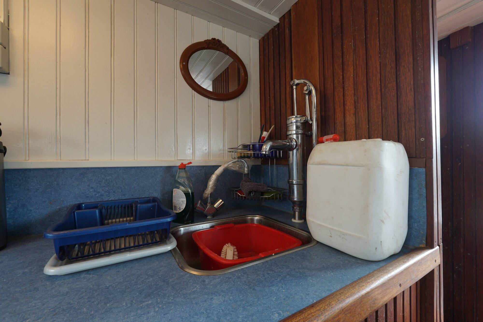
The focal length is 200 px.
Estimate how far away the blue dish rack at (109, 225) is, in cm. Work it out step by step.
Edges: (44, 237), (173, 211)
True size ~ 43.5 cm
Apparent size = sqrt((173 - 44)**2 + (237 - 211)**2) = 132 px
Depth = focal length * true size / apparent size = 200 * 43.5 / 132 = 65.9 cm
